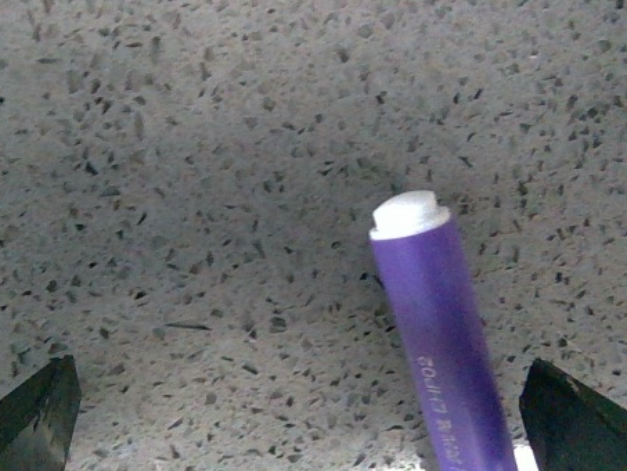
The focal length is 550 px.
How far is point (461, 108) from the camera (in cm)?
10.9
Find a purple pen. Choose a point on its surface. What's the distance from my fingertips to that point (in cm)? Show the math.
Where the fingertips would meet: at (294, 382), depth ≈ 10.2 cm
Purple pen: at (417, 247), depth ≈ 9.7 cm
Ahead = object depth - fingertip depth = 9.7 - 10.2 = -0.5 cm
Right of the fingertips ≈ 2.1 cm
Down from the fingertips ≈ -2.5 cm
Distance = √(ahead² + right² + down²) = √((-0.5)² + 2.1² + (-2.5)²) = 3.3 cm
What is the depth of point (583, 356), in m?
0.12
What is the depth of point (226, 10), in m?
0.10
